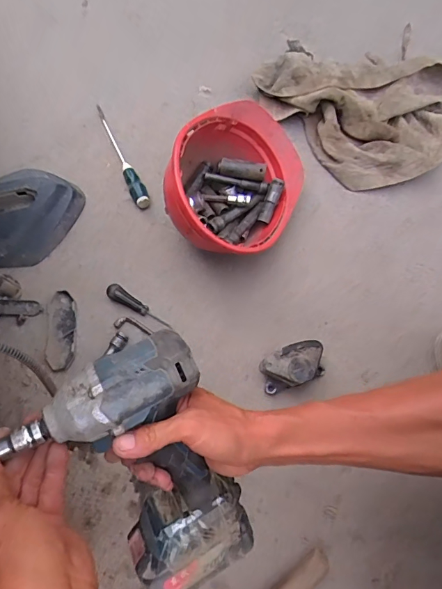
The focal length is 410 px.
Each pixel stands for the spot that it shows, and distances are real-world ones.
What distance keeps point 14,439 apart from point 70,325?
1.221ft

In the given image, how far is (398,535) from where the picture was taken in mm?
561

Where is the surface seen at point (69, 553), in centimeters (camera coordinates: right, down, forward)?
(-10.4, 17.9, 28.7)

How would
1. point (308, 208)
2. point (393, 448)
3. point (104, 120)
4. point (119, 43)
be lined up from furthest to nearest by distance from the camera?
point (119, 43), point (104, 120), point (308, 208), point (393, 448)

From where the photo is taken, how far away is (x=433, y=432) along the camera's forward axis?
0.357 m

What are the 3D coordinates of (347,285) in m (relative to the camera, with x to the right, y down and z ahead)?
(0.222, -0.017, 0.713)

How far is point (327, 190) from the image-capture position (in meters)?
0.780

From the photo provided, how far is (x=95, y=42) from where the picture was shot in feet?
3.456

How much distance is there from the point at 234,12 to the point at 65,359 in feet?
2.918

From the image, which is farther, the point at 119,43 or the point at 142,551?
the point at 119,43

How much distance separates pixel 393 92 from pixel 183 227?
0.532 m

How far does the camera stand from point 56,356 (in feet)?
2.177

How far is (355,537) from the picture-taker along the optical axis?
1.846ft

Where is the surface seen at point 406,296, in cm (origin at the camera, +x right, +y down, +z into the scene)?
(31.9, 0.4, 69.8)

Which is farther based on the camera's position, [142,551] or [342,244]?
[342,244]

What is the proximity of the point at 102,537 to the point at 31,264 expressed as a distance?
1.487 feet

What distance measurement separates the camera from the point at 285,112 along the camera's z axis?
828 mm

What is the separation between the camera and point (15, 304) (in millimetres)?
693

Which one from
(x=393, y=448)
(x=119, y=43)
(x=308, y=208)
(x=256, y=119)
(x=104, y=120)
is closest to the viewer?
(x=393, y=448)

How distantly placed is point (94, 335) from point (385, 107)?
71.2cm

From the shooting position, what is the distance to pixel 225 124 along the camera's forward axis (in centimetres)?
67.9

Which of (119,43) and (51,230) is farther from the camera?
(119,43)

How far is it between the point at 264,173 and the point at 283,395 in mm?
378
